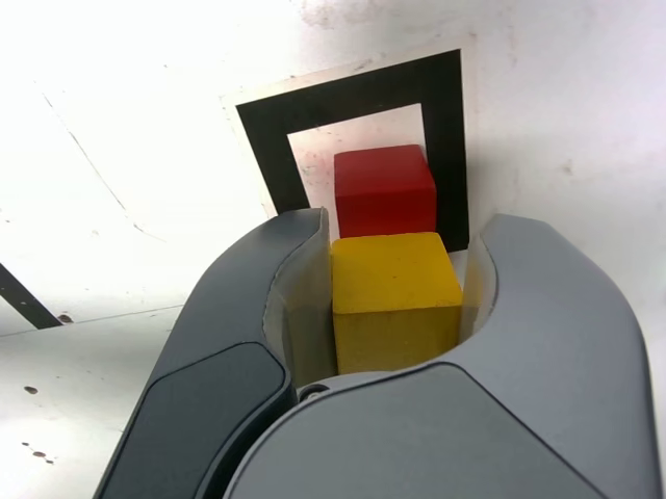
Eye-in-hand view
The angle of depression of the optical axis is 52°.
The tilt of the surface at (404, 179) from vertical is 1°.
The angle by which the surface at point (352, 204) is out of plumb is 85°.
